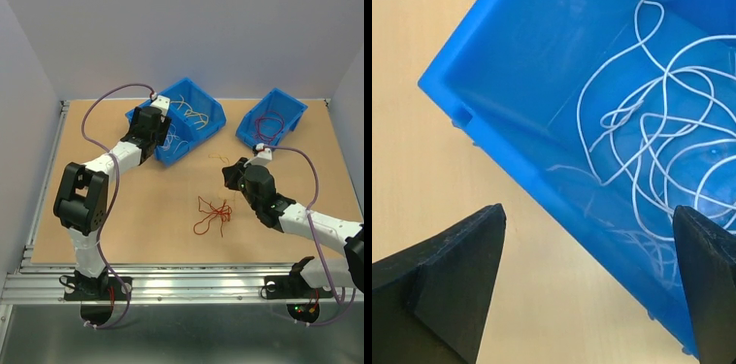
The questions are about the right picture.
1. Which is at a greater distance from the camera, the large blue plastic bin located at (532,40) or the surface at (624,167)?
The surface at (624,167), it's more distant.
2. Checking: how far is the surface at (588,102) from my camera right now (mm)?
The depth is 277 millimeters.
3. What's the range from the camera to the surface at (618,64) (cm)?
Somewhere near 27.0 centimeters.
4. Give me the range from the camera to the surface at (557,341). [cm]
Maybe 27.4 centimeters.
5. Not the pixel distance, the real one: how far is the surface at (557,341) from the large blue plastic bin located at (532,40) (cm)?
Close to 20.3 centimeters.
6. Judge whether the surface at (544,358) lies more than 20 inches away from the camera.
no
